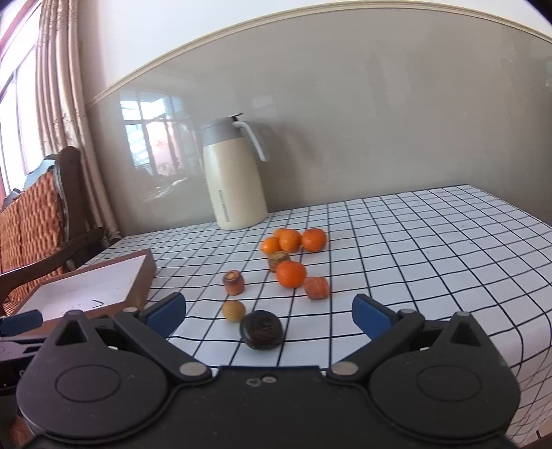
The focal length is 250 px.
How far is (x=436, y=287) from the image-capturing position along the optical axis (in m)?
0.248

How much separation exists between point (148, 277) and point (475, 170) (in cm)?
87.2

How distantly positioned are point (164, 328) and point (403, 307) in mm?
234

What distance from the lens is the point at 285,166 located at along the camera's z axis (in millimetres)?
683

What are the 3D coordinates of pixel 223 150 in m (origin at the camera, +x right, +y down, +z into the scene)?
(-0.107, -0.192, 0.567)

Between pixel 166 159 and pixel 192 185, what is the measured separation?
127 millimetres

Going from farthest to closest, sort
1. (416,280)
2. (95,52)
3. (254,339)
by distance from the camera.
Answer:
(95,52), (416,280), (254,339)

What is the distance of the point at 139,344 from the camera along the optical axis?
0.064 m

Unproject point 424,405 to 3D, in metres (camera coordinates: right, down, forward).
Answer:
(0.033, 0.037, 0.038)

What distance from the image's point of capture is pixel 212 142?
568mm

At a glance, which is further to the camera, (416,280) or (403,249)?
(403,249)

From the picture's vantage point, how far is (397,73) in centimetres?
52.5

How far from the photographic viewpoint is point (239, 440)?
36 millimetres

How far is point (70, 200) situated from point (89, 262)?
26.8 centimetres

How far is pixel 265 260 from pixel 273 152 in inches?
14.19

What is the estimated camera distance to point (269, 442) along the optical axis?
35 millimetres

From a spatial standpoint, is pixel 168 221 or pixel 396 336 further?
pixel 168 221

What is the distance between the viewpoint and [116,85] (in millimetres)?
686

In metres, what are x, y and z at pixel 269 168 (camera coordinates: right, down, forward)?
(-0.001, -0.179, 0.693)

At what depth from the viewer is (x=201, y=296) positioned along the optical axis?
362 mm

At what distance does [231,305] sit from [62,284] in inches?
18.05

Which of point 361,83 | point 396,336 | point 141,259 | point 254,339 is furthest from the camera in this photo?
point 361,83

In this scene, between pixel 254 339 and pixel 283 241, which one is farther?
pixel 283 241
